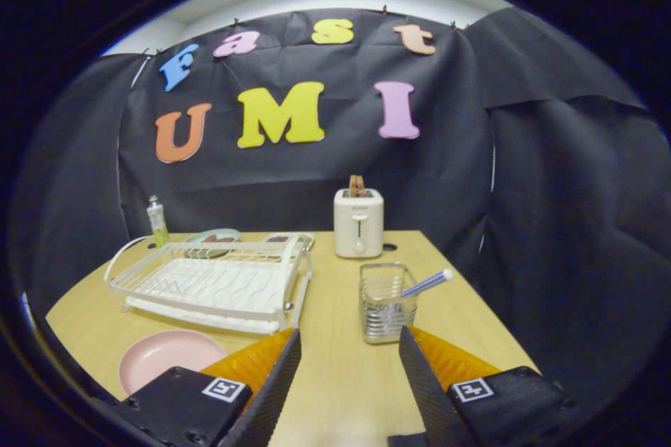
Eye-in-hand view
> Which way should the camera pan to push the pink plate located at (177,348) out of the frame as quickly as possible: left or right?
right
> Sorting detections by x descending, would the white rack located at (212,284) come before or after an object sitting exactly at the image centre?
after
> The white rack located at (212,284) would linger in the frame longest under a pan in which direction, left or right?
left
